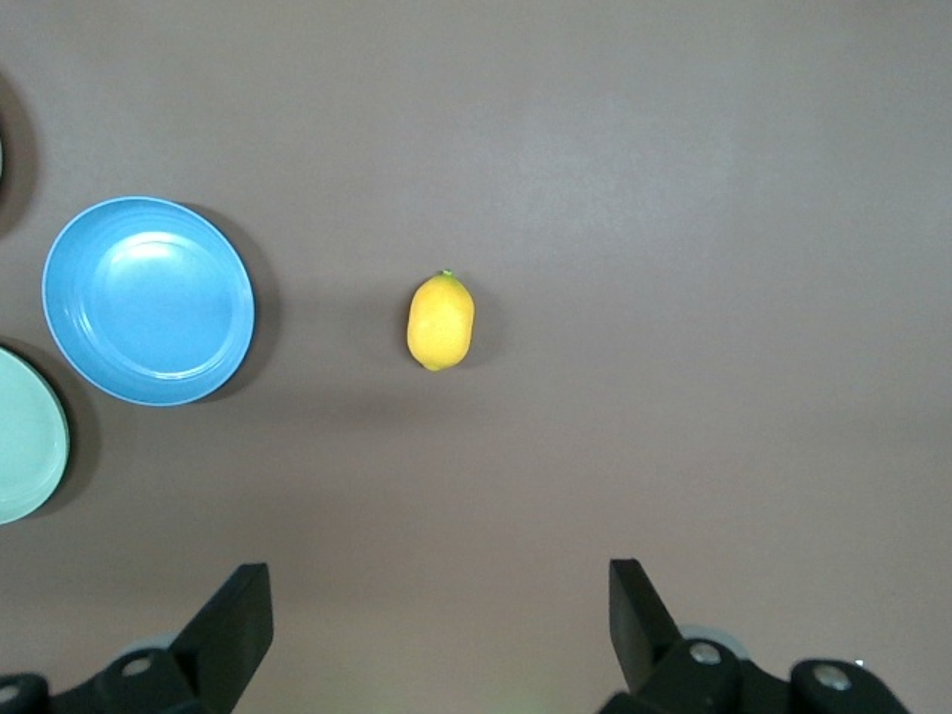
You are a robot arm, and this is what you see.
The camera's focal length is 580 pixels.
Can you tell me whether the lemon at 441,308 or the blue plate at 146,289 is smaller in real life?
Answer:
The lemon
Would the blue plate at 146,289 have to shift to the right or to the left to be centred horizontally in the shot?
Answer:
Right
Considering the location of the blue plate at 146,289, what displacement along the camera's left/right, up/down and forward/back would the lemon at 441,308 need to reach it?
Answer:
28.9 centimetres left, 2.4 centimetres up and 5.0 centimetres forward
